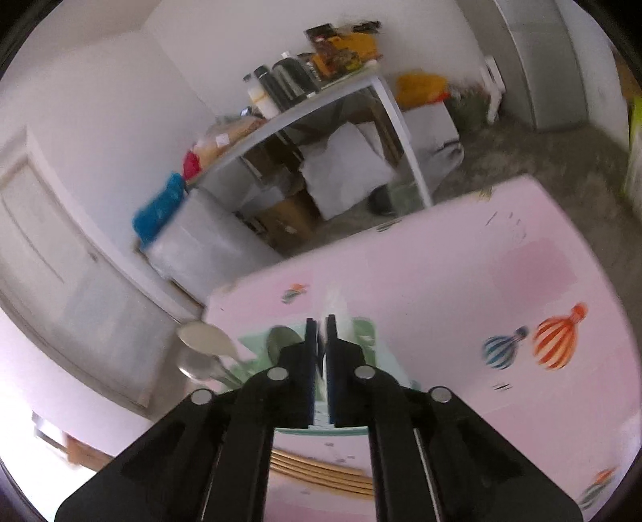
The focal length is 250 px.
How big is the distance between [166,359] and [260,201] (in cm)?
130.3

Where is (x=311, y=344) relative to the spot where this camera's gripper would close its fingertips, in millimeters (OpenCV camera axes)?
(-4, -4, -33)

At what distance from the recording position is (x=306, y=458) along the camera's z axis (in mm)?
225

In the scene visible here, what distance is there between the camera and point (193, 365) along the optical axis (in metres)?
0.222

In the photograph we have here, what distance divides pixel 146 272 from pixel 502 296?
1761mm

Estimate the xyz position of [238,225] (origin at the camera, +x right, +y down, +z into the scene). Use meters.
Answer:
(-0.372, -0.187, 1.097)

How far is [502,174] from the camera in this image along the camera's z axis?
968 mm

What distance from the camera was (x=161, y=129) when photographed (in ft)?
5.027

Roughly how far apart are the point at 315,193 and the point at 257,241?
46.2 centimetres

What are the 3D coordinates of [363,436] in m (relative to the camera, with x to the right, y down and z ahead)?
(0.049, 0.186, 0.218)

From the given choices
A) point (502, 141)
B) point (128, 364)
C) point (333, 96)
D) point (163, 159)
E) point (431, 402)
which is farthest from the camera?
point (163, 159)

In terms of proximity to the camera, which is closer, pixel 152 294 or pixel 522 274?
pixel 522 274

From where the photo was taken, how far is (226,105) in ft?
6.221

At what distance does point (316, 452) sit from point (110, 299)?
1797 mm

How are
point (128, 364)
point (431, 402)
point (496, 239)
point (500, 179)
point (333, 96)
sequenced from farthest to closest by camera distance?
1. point (128, 364)
2. point (500, 179)
3. point (333, 96)
4. point (496, 239)
5. point (431, 402)

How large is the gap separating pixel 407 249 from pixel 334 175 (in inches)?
43.69

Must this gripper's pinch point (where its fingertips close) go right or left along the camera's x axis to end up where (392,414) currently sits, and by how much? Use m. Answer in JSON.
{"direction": "right", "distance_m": 0.020}

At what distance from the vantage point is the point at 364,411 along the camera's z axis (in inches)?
2.68

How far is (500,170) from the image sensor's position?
99.2 cm

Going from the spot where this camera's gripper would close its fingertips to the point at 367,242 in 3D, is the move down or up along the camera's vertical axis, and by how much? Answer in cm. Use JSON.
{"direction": "up", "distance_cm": 7.7}

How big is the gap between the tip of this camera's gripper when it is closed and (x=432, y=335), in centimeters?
19.2

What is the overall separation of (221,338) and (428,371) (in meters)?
0.224

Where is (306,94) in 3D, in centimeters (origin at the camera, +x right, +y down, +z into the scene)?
(-4.9, -68.2, 81.8)

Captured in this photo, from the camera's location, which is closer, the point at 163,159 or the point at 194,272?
the point at 194,272

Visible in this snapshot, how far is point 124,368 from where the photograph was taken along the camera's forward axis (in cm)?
123.4

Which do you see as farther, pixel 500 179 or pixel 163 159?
pixel 163 159

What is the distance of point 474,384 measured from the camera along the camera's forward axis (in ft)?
0.637
